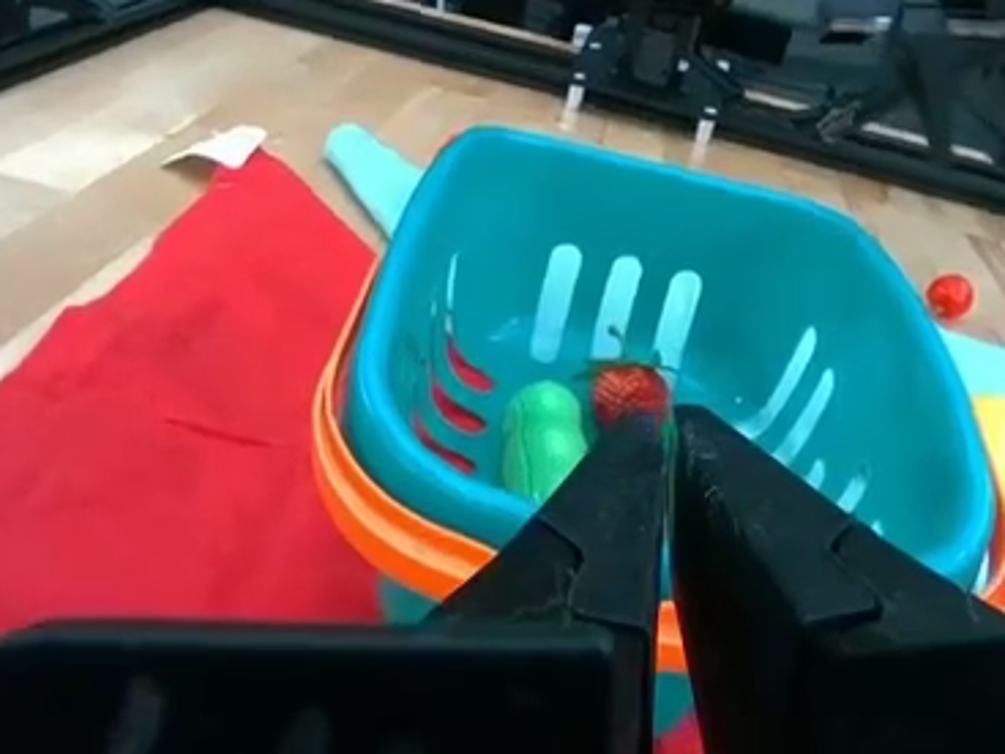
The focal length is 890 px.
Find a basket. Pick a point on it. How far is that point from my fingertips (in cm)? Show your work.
Where the fingertips would meet: pixel (642, 454), depth ~ 11.0 cm
Basket: pixel (580, 252), depth ~ 37.6 cm
Forward = object depth - fingertip depth = 37.6 - 11.0 = 26.6 cm
Right of the fingertips ~ -0.1 cm
Down from the fingertips ~ -3.9 cm
Total distance = sqrt(forward**2 + right**2 + down**2) = sqrt(26.6**2 + (-0.1)**2 + (-3.9)**2) = 26.9 cm
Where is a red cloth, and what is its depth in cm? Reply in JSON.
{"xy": [105, 495], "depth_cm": 26.1}
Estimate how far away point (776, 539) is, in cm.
7.0
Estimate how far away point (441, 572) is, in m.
0.168
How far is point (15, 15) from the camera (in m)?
0.557
